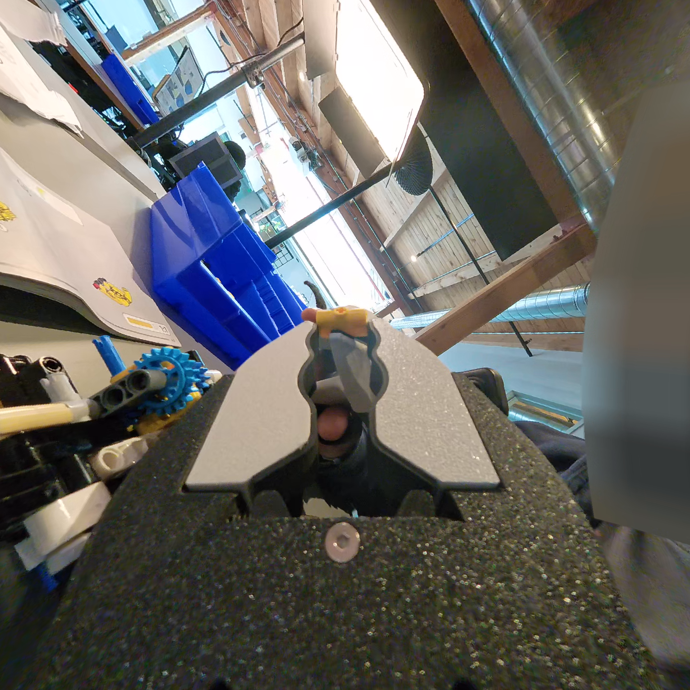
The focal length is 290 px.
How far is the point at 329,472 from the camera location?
29.8cm

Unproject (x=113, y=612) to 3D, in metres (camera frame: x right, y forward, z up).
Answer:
(-0.034, 0.042, -0.039)

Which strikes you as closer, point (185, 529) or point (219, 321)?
point (185, 529)

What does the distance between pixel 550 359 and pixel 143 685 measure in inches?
160.62

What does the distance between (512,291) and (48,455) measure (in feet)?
7.410

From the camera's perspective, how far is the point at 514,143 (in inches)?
82.25

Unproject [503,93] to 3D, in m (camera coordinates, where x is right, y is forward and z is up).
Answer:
(1.090, 1.993, 1.733)

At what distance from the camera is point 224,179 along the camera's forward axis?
66.34 inches

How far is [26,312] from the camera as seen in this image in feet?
0.422

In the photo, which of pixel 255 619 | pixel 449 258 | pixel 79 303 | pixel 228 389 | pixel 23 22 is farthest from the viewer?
pixel 449 258

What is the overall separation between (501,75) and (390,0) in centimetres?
93.0

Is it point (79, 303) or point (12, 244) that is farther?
point (79, 303)

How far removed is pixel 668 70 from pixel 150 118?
3145 millimetres

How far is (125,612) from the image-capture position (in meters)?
0.042

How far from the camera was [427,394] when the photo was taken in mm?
86

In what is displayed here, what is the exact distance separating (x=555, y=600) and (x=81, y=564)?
0.255 ft

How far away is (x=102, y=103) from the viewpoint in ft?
5.177

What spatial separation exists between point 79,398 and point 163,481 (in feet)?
0.131

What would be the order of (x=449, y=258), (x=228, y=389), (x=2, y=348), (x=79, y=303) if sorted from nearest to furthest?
(x=228, y=389) < (x=2, y=348) < (x=79, y=303) < (x=449, y=258)

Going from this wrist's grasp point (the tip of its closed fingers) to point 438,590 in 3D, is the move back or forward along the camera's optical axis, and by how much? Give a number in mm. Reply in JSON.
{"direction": "back", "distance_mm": 100}

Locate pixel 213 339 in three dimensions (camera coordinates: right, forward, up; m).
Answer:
(-0.143, 0.314, 0.006)

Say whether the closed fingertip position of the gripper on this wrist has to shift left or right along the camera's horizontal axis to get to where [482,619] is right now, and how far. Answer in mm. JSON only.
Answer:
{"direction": "right", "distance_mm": 20}

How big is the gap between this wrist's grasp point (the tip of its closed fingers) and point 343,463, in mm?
179

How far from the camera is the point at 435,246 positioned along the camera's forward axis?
15.624 ft

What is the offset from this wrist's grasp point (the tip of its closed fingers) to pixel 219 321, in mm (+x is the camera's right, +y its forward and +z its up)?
(-127, 150, 15)

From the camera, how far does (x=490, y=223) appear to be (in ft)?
6.953

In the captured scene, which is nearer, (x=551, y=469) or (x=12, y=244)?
(x=551, y=469)
